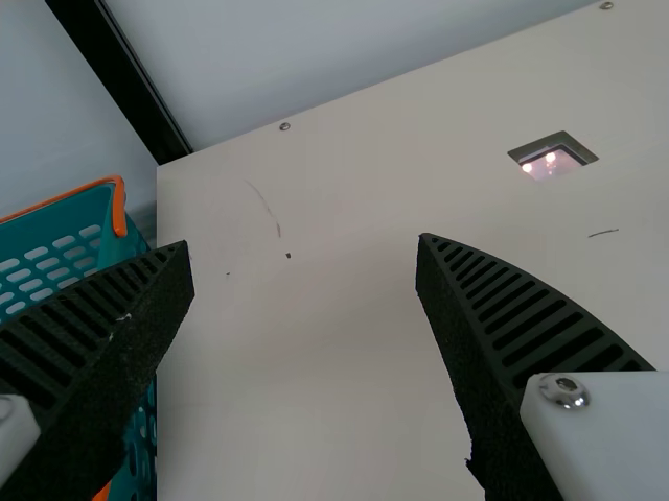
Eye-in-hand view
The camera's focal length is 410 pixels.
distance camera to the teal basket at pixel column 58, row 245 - 46.0 centimeters.
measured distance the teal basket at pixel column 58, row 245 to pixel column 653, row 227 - 58.1 centimeters.
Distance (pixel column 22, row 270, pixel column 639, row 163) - 64.6 centimeters.
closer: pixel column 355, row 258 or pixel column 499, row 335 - Pixel column 499, row 335.
